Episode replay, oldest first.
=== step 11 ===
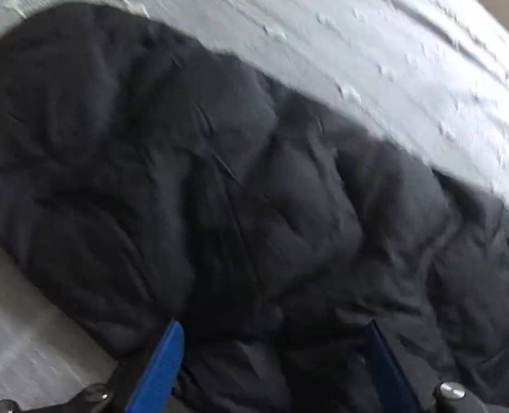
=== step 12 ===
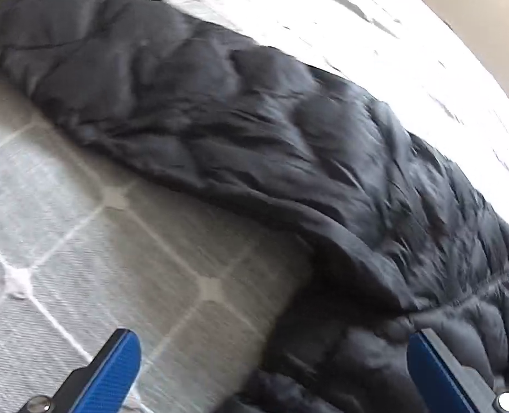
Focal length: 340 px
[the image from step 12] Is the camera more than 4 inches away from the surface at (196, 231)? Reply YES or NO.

YES.

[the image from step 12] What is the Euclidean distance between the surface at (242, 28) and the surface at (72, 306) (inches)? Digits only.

11.1

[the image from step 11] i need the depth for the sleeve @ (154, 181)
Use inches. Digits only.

5.1

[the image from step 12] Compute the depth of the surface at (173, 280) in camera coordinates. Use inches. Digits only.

6.6

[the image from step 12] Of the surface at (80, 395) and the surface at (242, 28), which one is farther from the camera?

surface at (242, 28)

